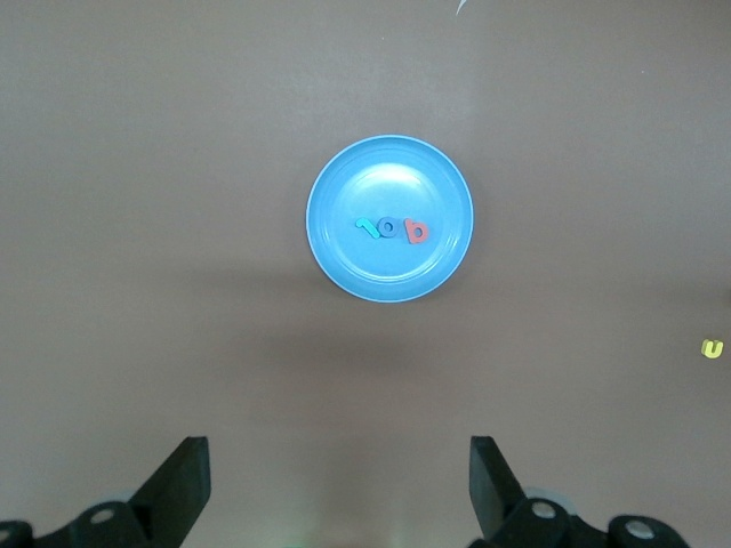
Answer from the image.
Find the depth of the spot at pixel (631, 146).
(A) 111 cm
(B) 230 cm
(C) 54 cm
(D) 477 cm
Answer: (C) 54 cm
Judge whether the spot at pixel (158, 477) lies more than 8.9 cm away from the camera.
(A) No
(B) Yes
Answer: (B) Yes
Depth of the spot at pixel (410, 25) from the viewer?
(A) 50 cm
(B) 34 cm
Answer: (A) 50 cm
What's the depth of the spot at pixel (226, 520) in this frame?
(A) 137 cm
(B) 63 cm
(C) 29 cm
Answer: (B) 63 cm
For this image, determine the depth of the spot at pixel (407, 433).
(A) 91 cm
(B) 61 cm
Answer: (B) 61 cm
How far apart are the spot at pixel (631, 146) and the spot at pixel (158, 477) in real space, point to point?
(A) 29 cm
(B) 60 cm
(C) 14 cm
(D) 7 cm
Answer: (B) 60 cm
